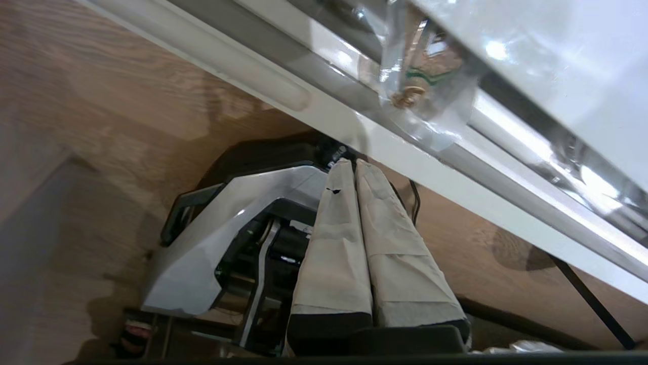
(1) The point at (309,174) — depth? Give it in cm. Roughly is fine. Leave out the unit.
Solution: 64
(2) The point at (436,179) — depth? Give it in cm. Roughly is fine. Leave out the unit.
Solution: 43
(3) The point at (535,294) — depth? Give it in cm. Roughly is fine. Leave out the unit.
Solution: 155
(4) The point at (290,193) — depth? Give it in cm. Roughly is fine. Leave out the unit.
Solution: 66
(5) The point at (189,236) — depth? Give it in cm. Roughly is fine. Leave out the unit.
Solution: 71
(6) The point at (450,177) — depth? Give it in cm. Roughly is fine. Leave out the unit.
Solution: 43
